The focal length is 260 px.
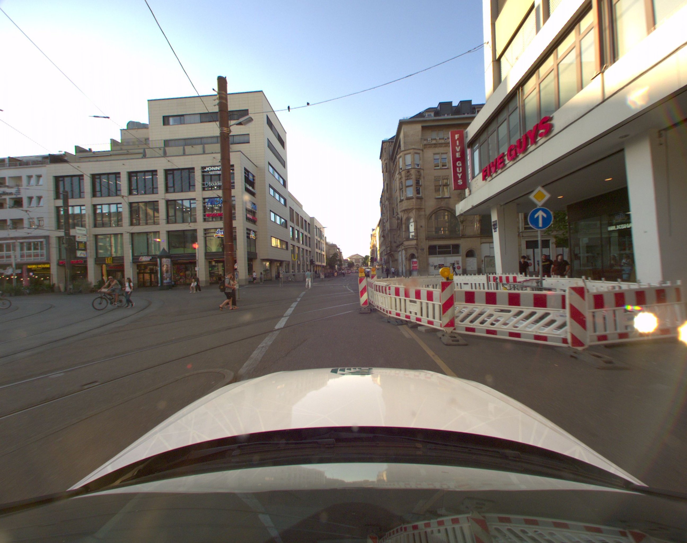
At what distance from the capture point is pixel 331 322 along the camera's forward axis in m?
7.39

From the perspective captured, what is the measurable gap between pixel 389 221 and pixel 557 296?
140 feet

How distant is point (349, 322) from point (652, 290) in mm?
6074

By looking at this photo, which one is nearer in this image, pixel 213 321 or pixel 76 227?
pixel 213 321

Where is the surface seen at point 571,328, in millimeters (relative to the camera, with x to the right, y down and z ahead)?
(3782, 972, 4360)

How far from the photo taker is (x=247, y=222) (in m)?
37.4

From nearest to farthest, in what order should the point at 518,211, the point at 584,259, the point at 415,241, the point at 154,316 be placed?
the point at 154,316
the point at 518,211
the point at 584,259
the point at 415,241

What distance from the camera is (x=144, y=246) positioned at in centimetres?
7807

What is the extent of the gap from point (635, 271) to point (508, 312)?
9.47 ft

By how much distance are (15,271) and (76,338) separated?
53.0 m

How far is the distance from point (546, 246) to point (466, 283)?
99.0 feet

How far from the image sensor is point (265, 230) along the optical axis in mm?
41376

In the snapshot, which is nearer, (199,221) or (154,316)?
(154,316)

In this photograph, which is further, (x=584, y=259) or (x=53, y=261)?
(x=53, y=261)

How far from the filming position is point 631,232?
5709 millimetres

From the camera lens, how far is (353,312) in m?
9.01

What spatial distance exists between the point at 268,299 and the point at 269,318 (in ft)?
19.9

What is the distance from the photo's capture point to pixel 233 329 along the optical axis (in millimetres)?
6950

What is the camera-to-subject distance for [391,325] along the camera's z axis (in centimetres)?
677

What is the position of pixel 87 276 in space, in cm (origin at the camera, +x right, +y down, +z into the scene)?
(-3773, 99, 3718)

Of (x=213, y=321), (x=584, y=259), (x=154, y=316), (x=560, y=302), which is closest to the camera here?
(x=560, y=302)

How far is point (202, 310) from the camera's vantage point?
11179 mm

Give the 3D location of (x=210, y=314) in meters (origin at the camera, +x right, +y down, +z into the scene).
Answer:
(-5.38, 1.68, 9.99)
